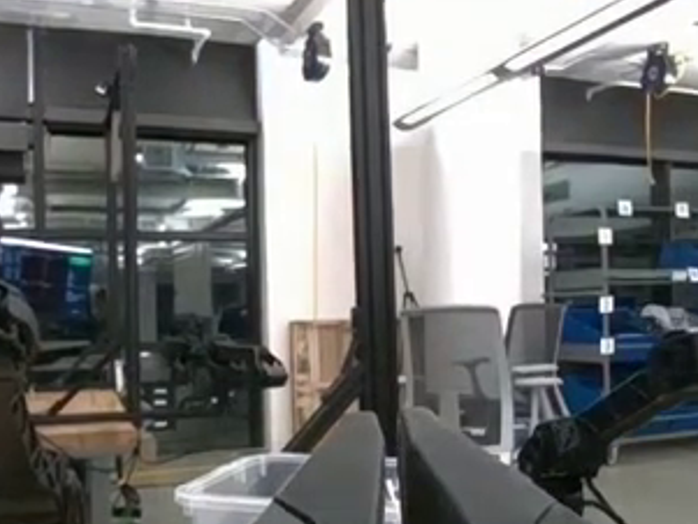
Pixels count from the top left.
Q: If I'm looking through this camera, how far away is the spot at [242, 228]? Answer in a sentence.
A: The camera is 4.83 metres from the spot at [242, 228].
Q: How much distance lies between the spot at [242, 228] and the spot at [165, 209], point to point? Answer in a sentence.
A: It comes to 0.49 metres.
Q: Work out how far the spot at [165, 209] is from the camera's viewpoint. Answer in a sentence.
A: It's 4.73 metres away.
Q: Checking: how far is the spot at [328, 205] from my camera right now? Answer in a sentence.
A: That's 4.59 metres.
